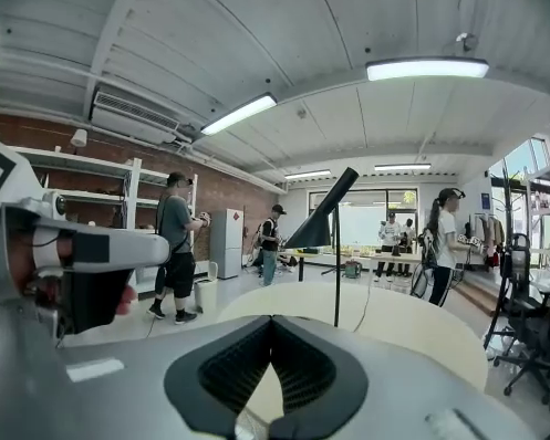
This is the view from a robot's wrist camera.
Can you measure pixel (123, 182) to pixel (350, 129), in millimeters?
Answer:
3462
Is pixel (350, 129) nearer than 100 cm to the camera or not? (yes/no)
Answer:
no
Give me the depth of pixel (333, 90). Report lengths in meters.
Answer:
1.421
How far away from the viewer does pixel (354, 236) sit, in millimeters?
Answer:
4326
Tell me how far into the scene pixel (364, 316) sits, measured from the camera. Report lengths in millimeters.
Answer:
518
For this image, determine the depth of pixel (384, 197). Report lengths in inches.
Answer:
156.5
